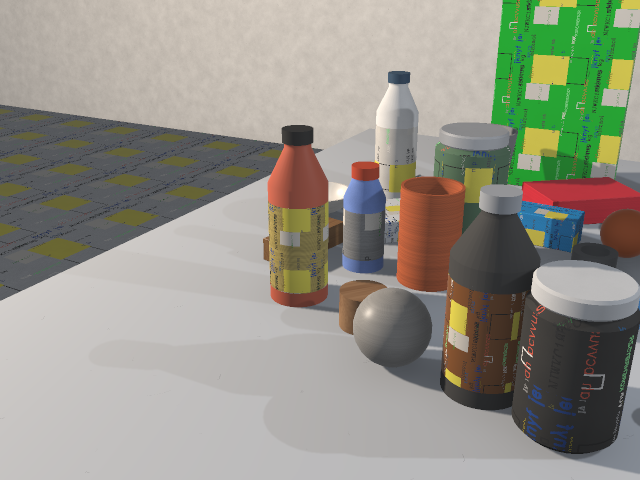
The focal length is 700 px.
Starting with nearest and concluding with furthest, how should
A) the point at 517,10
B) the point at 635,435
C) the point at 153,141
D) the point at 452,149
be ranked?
the point at 635,435, the point at 452,149, the point at 517,10, the point at 153,141

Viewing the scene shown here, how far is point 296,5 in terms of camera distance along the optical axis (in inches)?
138.17

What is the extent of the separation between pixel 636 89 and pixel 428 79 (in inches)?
35.68

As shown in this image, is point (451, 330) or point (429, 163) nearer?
point (451, 330)

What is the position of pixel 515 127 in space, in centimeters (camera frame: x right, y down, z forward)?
(29.0, -16.7, 104.0)

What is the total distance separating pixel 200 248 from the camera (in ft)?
2.748

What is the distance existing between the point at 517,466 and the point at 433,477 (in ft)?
0.198

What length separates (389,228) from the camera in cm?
84.7

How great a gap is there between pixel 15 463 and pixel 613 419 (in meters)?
0.413

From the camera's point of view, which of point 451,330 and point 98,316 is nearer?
point 451,330

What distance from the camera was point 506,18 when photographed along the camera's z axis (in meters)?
0.994

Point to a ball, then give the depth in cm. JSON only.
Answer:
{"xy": [622, 232], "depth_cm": 78.4}

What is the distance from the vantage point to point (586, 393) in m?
0.467

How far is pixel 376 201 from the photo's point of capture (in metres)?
0.745

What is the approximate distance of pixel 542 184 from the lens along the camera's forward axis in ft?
3.150

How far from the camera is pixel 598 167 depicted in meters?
1.008

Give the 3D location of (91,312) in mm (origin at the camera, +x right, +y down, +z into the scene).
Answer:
(-224, 71, 687)

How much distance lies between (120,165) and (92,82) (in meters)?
1.181
